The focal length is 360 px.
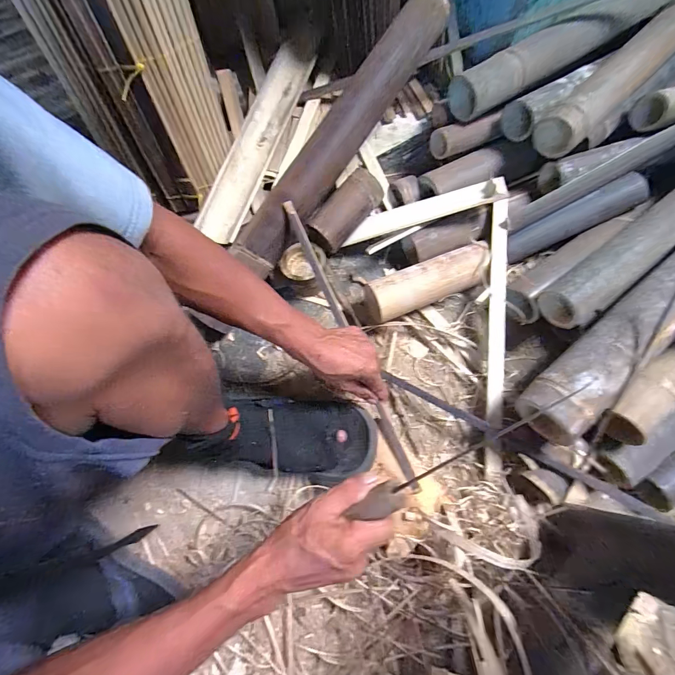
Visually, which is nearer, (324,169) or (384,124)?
(324,169)

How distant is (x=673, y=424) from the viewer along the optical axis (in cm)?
49.4

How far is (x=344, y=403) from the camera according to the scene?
0.562m

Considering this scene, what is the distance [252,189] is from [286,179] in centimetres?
7.5

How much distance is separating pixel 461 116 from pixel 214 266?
0.534 m

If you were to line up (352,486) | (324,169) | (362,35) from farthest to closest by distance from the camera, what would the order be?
1. (362,35)
2. (324,169)
3. (352,486)

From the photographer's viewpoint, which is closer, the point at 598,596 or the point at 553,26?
the point at 598,596

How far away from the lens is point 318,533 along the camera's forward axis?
33.8 cm

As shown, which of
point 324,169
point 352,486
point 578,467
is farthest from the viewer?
point 324,169

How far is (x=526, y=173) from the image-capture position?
64.5 cm

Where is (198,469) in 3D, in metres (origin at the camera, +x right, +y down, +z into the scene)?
(-0.219, 0.207, 0.577)

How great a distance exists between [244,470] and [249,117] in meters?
0.611

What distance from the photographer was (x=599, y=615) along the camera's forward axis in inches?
15.12

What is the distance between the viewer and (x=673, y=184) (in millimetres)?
578

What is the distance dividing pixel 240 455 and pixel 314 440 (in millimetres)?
106

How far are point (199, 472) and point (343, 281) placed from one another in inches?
15.88

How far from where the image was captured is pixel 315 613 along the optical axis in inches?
20.37

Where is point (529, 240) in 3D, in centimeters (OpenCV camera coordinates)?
(34.2, -17.3, 62.9)

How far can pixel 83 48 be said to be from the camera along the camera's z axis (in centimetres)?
44.8

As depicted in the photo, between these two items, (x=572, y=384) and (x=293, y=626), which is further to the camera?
(x=293, y=626)

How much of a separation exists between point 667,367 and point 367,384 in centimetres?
40.9

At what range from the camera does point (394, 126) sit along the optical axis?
712 mm

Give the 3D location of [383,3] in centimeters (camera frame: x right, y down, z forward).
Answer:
(10.5, -76.5, 81.1)
